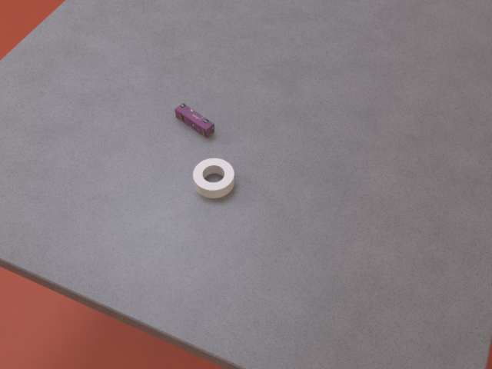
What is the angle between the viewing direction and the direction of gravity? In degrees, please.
Approx. 37°
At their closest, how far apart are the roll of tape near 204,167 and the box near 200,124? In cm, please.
Approx. 5.6 cm
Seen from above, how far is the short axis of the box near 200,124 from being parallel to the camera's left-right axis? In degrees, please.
Approx. 48°
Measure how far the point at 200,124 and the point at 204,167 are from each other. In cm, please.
Approx. 8.3 cm
